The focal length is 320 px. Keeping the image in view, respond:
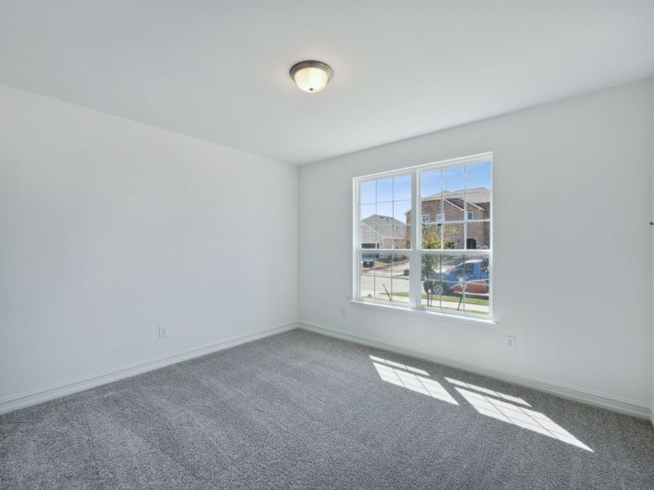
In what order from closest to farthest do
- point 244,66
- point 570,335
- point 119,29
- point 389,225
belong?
point 119,29, point 244,66, point 570,335, point 389,225

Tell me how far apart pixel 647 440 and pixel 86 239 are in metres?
4.66

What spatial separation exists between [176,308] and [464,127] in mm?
3694

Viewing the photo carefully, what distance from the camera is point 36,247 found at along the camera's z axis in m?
2.68

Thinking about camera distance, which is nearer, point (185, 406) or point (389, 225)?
point (185, 406)

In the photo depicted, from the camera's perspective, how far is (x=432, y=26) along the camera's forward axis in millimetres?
1869

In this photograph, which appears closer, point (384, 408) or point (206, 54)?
point (206, 54)

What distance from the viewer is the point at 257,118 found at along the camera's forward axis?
3.20m

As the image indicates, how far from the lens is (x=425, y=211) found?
3.81m

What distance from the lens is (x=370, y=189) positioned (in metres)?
4.34

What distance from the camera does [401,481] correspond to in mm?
1815

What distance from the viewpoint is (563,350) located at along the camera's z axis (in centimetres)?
280

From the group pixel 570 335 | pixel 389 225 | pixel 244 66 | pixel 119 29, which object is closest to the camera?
pixel 119 29

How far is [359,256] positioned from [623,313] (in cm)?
269

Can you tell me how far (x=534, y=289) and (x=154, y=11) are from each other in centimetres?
350

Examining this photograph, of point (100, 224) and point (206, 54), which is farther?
point (100, 224)

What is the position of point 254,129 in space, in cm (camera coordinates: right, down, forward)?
(-79, -126, 349)

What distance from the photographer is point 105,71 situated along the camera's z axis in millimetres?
2344

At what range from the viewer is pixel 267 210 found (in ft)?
15.2

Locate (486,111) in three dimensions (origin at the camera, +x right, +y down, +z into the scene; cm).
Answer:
(149, -125, 302)

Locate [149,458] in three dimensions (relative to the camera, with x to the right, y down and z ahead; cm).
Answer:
(-111, 133, 201)

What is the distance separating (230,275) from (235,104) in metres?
2.14

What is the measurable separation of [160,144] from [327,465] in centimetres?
339
